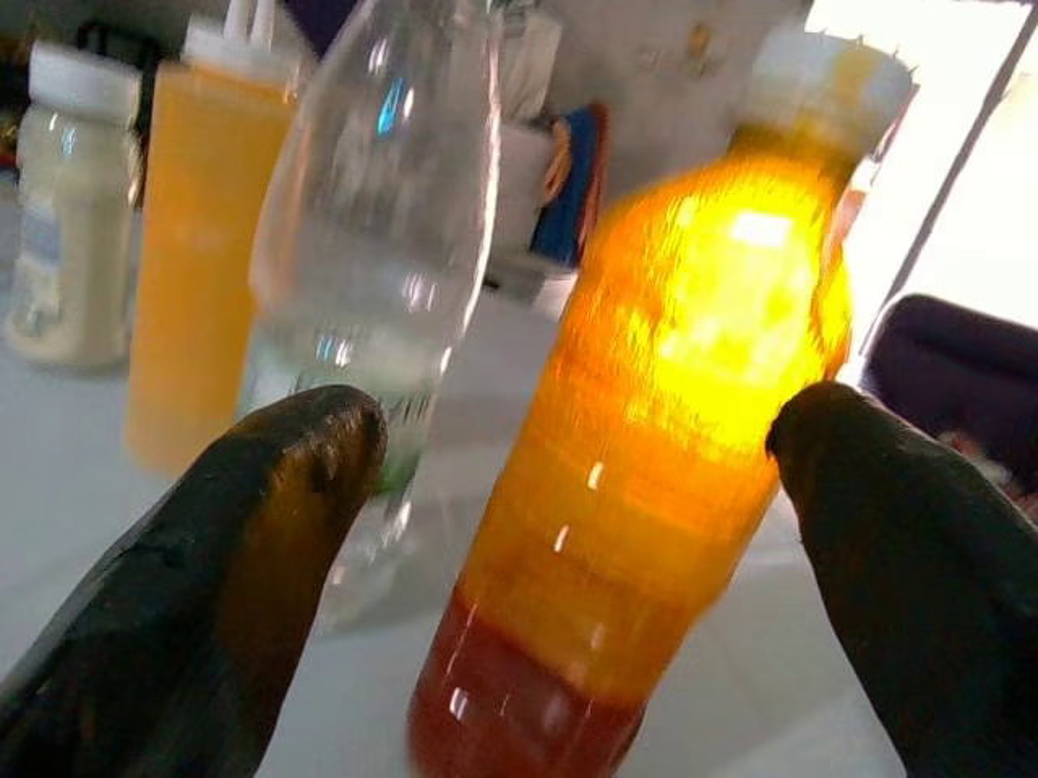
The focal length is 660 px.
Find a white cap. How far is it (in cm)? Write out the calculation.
Location: (70, 80)
Edge pixels: (76, 112), (91, 54)
Span in the image = sqrt((91 - 76)^2 + (112 - 54)^2) = 60 px
Physical span: about 2.6 cm
Distance from the camera = focal length * physical span / span in the image = 660 * 2.6 / 60 = 28.6 cm
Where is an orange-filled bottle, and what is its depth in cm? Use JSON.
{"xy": [707, 308], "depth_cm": 10.8}
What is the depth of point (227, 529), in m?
0.06
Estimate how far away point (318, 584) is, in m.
0.08
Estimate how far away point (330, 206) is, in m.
0.16
